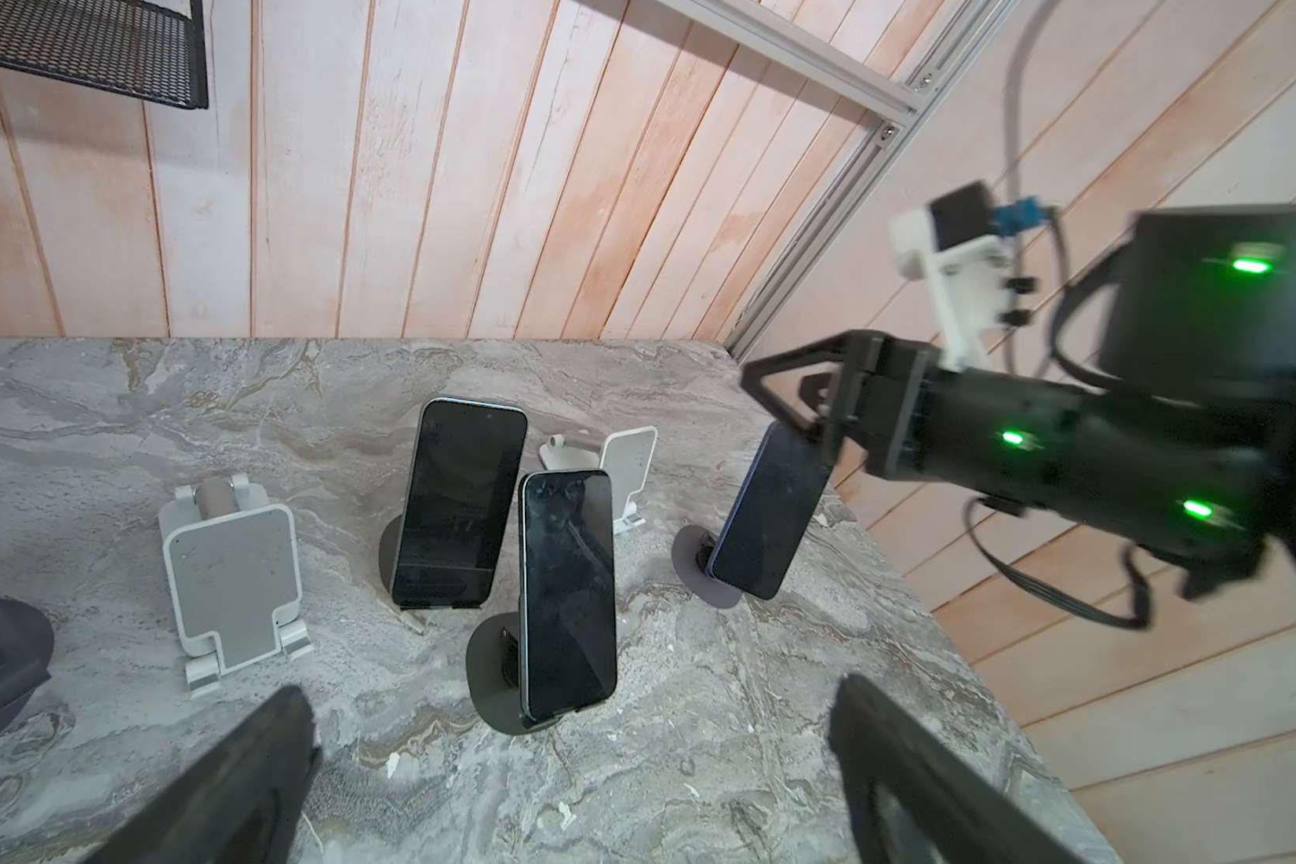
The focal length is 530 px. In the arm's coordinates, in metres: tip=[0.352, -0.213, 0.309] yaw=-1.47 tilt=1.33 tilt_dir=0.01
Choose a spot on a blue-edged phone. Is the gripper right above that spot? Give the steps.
Blue-edged phone: at (767, 521)
Where the gripper would land: below the image
Offset right in the image ≈ 0.272 m
Offset up in the image ≈ 0.256 m
Image right, in the arm's axes = (cos(yaw), sin(yaw)) = (cos(-1.47), sin(-1.47)) = (0.101, -0.995)
Image up, in the arm's axes = (-sin(yaw), cos(yaw)) = (0.995, 0.101)
Move = offset right · image right + offset up · image up = 0.272 · (0.101, -0.995) + 0.256 · (0.995, 0.101) = (0.282, -0.245) m
Goal = tip + move = (0.352, -0.213) + (0.282, -0.245) = (0.634, -0.458) m
Distance to move = √(0.282² + (-0.245)²) = 0.374 m
Lined up (within 0.02 m)? 0.374 ≥ 0.02, so no
